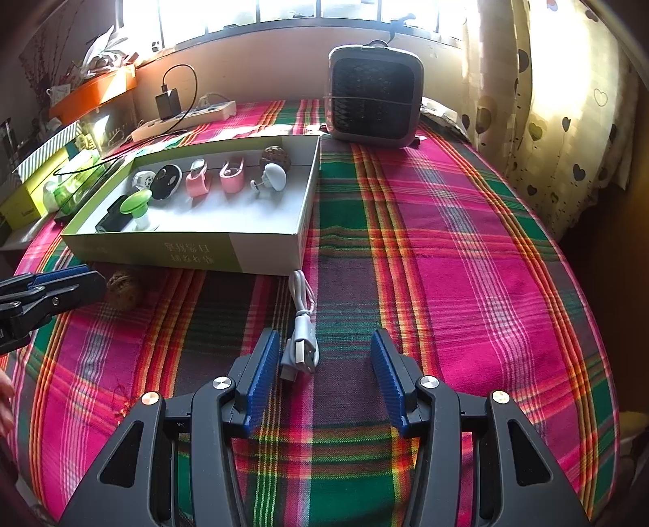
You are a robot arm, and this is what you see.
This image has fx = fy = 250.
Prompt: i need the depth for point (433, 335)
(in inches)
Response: 5.1in

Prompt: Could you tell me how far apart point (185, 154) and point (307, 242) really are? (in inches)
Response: 7.6in

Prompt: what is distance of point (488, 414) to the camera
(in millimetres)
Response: 58mm

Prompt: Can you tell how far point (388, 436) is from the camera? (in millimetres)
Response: 96mm

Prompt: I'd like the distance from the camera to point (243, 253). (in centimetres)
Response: 14.0cm

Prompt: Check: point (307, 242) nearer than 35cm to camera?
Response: yes

